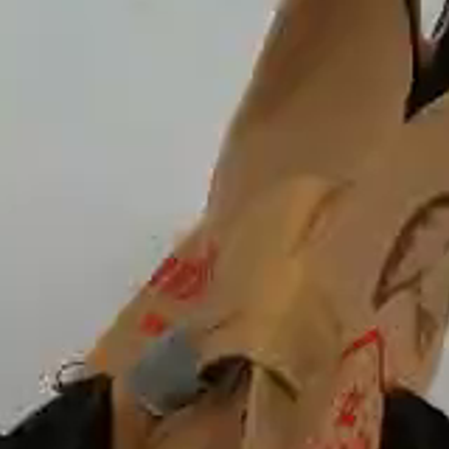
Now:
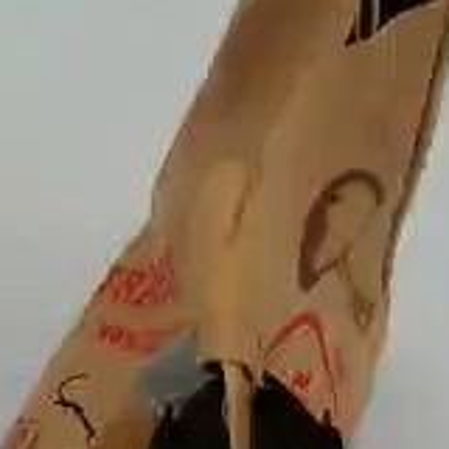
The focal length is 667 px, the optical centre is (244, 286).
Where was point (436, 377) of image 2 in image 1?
out of view
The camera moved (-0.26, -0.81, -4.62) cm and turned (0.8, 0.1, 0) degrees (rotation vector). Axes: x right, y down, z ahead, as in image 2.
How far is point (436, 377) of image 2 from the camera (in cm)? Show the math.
Match in image 1: out of view, so can't triangulate
Depth ≈ 50.8 cm
